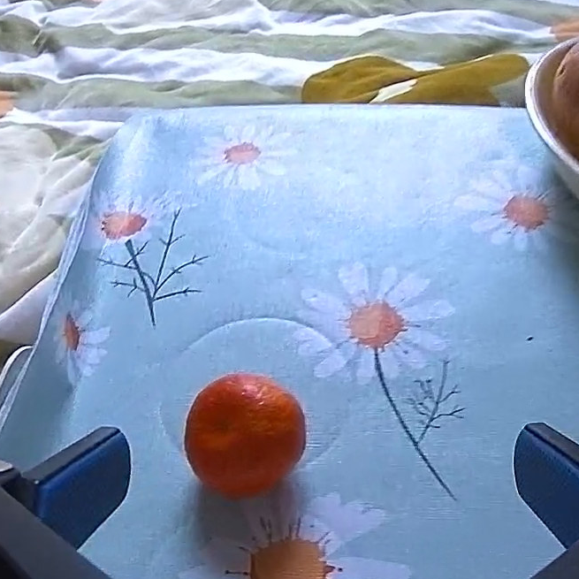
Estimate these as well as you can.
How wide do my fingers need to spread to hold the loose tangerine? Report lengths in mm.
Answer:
38mm.
